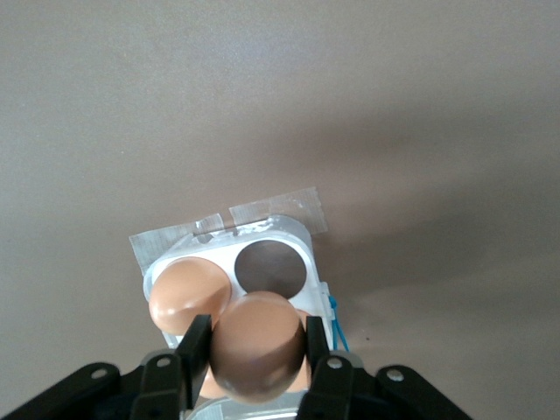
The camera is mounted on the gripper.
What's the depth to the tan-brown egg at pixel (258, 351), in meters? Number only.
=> 0.135
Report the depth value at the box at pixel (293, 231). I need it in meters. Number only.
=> 0.200
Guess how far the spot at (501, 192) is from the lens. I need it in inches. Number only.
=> 8.0
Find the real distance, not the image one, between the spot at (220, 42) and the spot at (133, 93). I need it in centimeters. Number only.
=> 6.1
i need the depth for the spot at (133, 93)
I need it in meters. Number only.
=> 0.203
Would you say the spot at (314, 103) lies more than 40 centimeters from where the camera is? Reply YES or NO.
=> NO.
